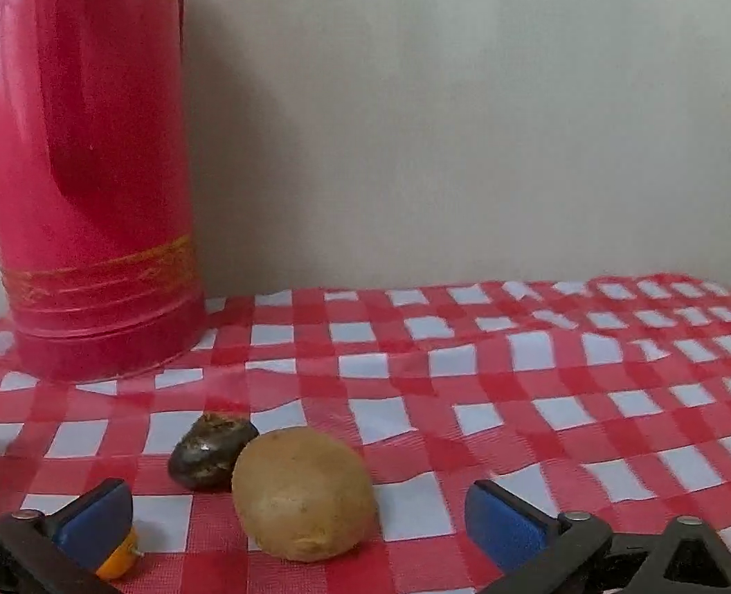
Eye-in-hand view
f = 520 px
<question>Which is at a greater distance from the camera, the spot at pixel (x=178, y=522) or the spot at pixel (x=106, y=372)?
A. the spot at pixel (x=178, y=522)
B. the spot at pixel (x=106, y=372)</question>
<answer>B.</answer>
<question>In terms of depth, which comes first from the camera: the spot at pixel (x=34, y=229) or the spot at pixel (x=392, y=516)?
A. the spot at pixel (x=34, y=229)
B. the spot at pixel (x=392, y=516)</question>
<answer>B.</answer>
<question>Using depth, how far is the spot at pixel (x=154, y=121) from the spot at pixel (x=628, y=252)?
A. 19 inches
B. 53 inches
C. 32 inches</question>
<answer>A.</answer>
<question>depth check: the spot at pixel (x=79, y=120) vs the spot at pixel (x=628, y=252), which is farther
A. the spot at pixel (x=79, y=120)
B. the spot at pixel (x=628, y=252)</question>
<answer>B.</answer>
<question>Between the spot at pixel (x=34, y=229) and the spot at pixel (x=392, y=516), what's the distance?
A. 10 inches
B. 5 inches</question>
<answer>A.</answer>
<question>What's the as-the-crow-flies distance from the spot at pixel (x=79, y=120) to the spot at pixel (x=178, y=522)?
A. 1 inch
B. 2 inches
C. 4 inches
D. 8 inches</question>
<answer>D.</answer>
